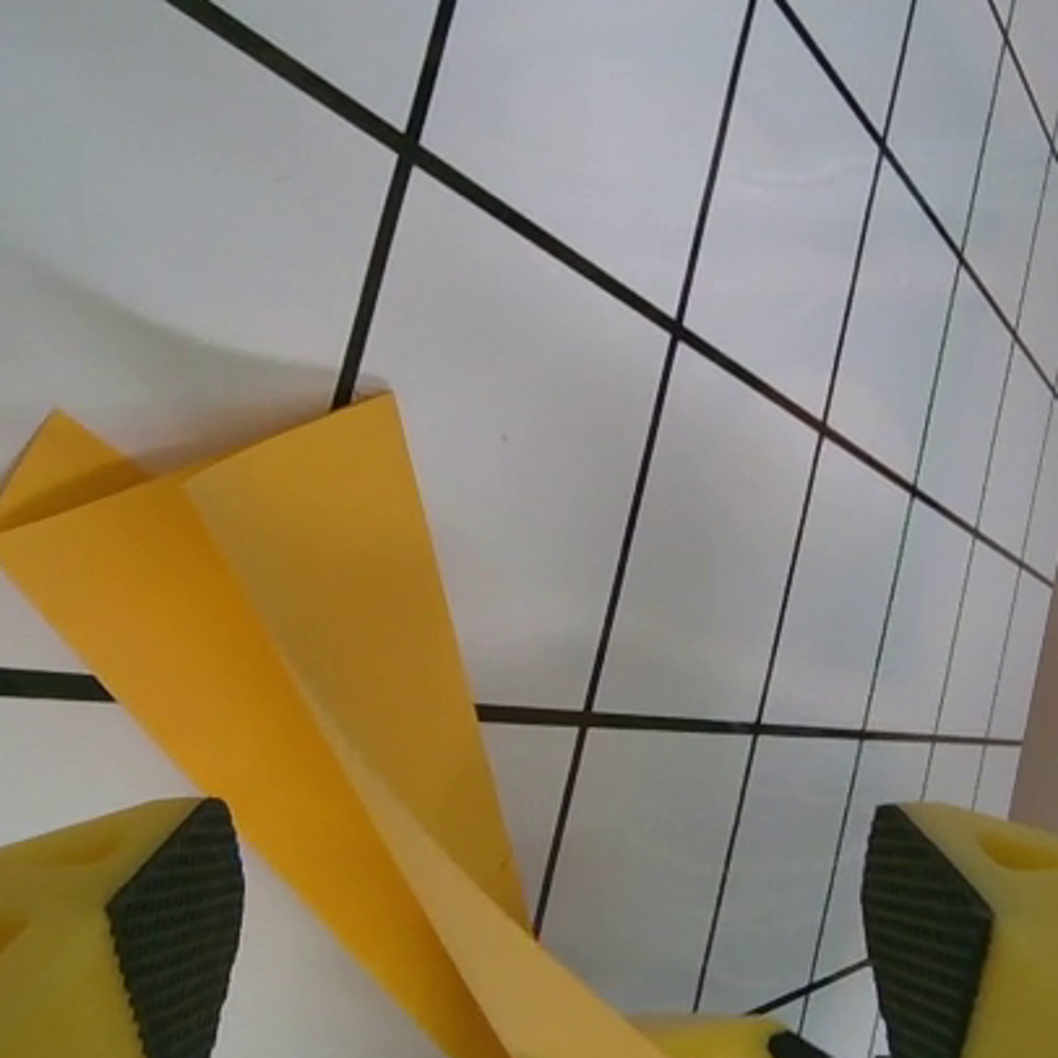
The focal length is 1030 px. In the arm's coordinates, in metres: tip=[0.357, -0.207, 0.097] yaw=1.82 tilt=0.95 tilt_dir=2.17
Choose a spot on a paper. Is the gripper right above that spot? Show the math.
Paper: at (248, 595)
Going straight down, the gripper lands at: (64, 648)
Offset right in the image ≈ 0.029 m
Offset up in the image ≈ 0.002 m
Image right, in the arm's axes = (cos(yaw), sin(yaw)) = (cos(1.82), sin(1.82)) = (-0.247, 0.969)
Image up, in the arm's axes = (-sin(yaw), cos(yaw)) = (-0.969, -0.247)
Move = offset right · image right + offset up · image up = 0.029 · (-0.247, 0.969) + 0.002 · (-0.969, -0.247) = (-0.009, 0.028) m
Target = tip + move = (0.357, -0.207) + (-0.009, 0.028) = (0.348, -0.179) m
Distance to move = √((-0.009)² + 0.028²) = 0.029 m
Lined up (within 0.02 m)? 0.029 ≥ 0.02, so no
